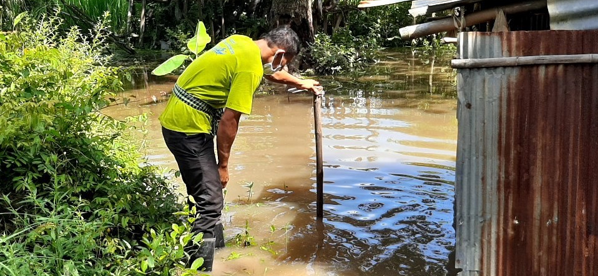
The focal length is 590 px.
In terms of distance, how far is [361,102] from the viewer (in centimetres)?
1008

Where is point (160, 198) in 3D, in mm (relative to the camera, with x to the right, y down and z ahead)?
(-999, 440, 4230)

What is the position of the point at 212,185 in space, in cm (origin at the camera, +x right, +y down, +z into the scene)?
(-59, 32, 402)

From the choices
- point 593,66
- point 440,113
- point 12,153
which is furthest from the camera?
point 440,113

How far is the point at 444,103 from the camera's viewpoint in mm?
9611

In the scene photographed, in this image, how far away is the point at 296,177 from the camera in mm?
6487

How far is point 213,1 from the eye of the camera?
1597 centimetres

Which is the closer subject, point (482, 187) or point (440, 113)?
point (482, 187)

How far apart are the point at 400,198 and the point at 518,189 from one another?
2.66 meters

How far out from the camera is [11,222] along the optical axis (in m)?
3.77

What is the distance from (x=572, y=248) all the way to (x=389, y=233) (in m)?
1.94

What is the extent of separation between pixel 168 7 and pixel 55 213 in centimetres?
1353

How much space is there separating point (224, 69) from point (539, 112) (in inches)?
76.0

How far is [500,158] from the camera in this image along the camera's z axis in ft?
10.3

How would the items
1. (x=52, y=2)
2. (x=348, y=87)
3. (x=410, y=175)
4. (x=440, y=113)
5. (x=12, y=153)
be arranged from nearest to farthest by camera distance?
(x=12, y=153) < (x=410, y=175) < (x=440, y=113) < (x=348, y=87) < (x=52, y=2)

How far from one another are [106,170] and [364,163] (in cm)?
348

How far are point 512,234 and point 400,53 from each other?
13.9 m

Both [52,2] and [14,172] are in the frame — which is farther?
[52,2]

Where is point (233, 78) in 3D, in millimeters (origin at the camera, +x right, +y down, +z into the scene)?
(-430, -389, 3828)

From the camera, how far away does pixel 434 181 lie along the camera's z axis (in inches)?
244

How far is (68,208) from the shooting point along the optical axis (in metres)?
3.43

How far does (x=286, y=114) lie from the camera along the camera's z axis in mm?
9274

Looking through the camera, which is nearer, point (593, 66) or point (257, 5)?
point (593, 66)
